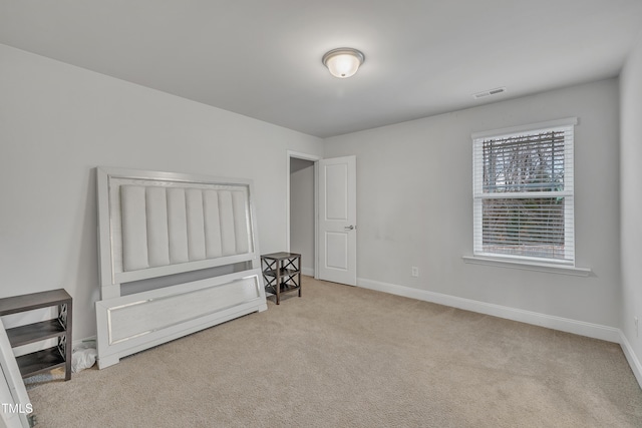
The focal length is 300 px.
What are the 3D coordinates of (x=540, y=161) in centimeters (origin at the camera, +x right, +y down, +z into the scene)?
(236, -56, 321)

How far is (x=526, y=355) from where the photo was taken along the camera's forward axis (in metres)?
2.58

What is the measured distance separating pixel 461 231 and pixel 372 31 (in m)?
2.65

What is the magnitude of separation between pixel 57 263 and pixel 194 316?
1.22 metres

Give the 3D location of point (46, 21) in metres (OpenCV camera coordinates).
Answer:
(-1.81, -1.27, 1.97)

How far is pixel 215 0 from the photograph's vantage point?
1766 mm

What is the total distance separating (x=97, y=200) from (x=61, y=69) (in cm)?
114

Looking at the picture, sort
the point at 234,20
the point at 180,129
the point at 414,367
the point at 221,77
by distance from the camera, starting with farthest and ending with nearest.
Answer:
the point at 180,129 > the point at 221,77 > the point at 414,367 > the point at 234,20

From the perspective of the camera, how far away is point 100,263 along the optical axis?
2.54 metres

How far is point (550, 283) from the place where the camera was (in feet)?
10.3

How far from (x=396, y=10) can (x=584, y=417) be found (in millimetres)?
2750

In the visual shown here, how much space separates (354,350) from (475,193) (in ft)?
7.77

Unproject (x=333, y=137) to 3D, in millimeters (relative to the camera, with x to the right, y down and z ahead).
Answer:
(215, -1306, 5105)

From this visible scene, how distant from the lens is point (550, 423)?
1768 millimetres

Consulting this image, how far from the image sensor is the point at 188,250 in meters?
3.14

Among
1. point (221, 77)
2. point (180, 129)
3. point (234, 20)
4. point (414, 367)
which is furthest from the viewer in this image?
point (180, 129)

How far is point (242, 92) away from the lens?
3.17 meters

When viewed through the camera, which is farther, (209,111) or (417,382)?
(209,111)

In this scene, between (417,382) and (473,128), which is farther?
(473,128)

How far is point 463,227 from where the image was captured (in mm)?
3725

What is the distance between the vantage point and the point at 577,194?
2.97 m

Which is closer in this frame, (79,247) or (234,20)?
(234,20)

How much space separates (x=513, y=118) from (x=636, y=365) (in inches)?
97.5
